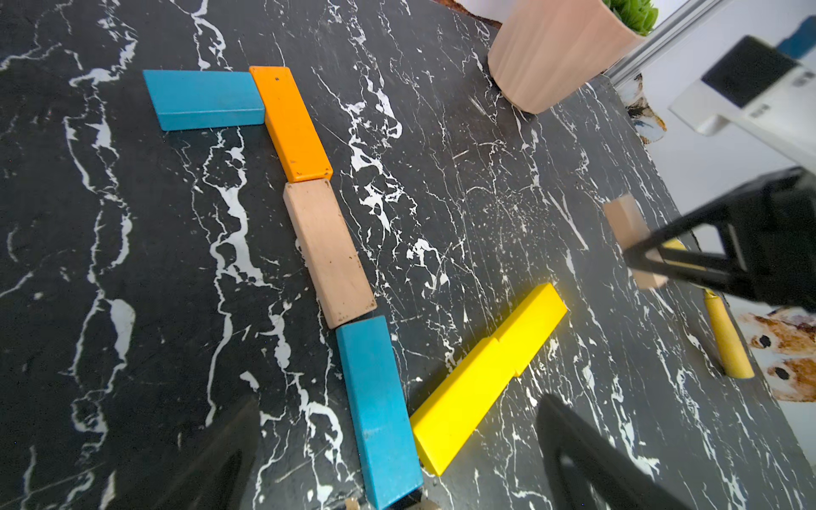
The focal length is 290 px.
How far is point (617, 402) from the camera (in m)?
0.274
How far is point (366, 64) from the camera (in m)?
0.272
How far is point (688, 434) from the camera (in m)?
0.309
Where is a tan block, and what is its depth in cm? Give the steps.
Pixel: (347, 300)
Endpoints: (303, 182), (353, 318)
Span in pixels = sqrt((353 - 303)**2 + (318 - 182)**2) = 145 px
Physical span ~ 8.8 cm
Distance = focal length * physical span / span in pixels = 290 * 8.8 / 145 = 17.6 cm
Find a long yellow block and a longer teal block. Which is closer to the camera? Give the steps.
Long yellow block: at (449, 415), depth ~ 17.7 cm
Longer teal block: at (389, 461), depth ~ 15.5 cm
Comparison: 15.5 < 17.7
Closer to the camera: longer teal block
